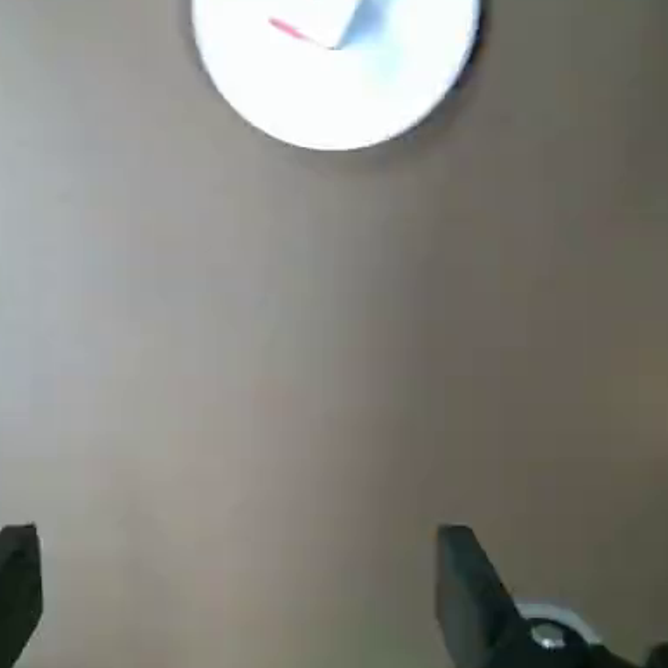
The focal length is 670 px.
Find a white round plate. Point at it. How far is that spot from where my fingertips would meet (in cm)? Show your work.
Where the fingertips would meet: at (244, 530), depth ≈ 15.6 cm
White round plate: at (345, 97), depth ≈ 46.4 cm
Ahead = object depth − fingertip depth = 46.4 − 15.6 = 30.8 cm
Right of the fingertips ≈ 5.3 cm
Down from the fingertips ≈ -19.2 cm
Distance = √(ahead² + right² + down²) = √(30.8² + 5.3² + (-19.2)²) = 36.7 cm
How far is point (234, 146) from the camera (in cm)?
48.2
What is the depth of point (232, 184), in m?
0.489
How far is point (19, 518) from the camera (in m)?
0.566
